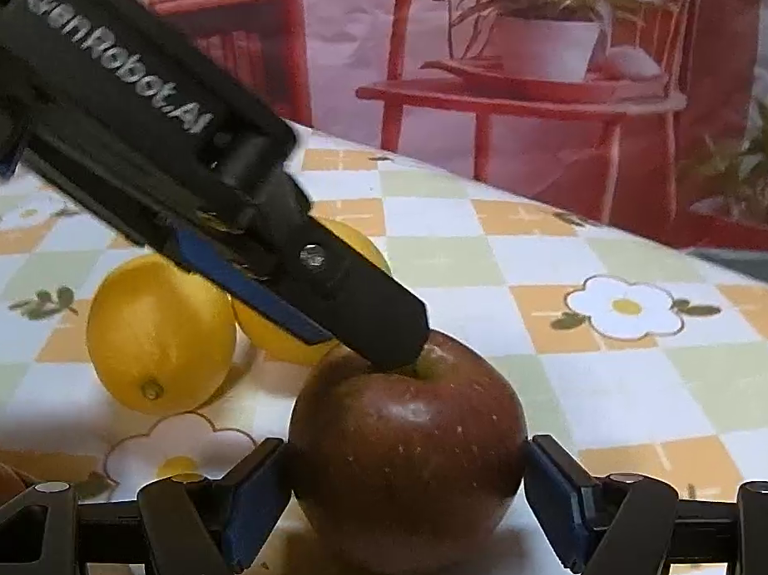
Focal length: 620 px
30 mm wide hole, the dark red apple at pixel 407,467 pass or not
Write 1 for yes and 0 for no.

0

